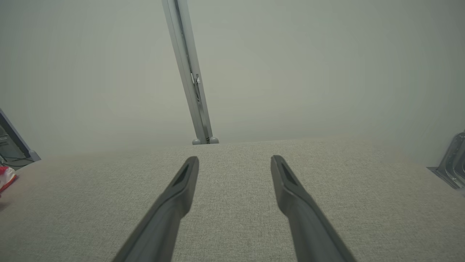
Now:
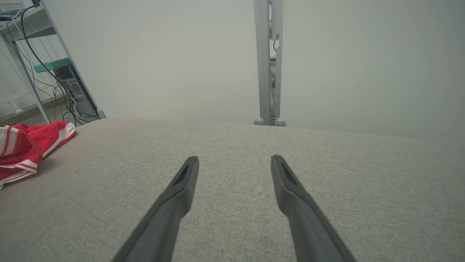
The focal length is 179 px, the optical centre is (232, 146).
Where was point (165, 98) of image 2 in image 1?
[105, 131]
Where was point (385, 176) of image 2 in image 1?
[258, 165]
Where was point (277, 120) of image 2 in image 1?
[211, 138]
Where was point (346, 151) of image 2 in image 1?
[241, 154]
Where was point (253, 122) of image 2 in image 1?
[192, 143]
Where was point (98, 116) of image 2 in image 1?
[29, 158]
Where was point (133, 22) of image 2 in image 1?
[65, 65]
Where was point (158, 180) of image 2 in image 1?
[105, 198]
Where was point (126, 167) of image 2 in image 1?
[75, 195]
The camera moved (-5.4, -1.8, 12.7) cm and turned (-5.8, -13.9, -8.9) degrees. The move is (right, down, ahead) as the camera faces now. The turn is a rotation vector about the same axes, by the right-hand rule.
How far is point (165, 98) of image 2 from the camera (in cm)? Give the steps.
Same point in image 1: (105, 131)
Lens distortion: small
With the camera's turn undone = (105, 131) rotated by (5.8, 13.9, 8.9) degrees = (165, 101)
Parallax in y = 101 - 98 = 3 px, too small to triangulate
Depth ≈ 80.4 cm
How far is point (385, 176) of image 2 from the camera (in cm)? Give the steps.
Same point in image 1: (258, 165)
Lens distortion: small
With the camera's turn undone = (258, 165) rotated by (5.8, 13.9, 8.9) degrees = (302, 155)
Parallax in x = 302 - 385 = -83 px
Pixels from centre = 302 - 232 = 70 px
Depth = (focal length × move right - pixels from centre × move ahead) / parallax = (179 × (-5.4) - 70 × 12.7) / (-83) = (-966.6 - 889) / (-83) = -1855.6 / (-83) = 22.4 cm
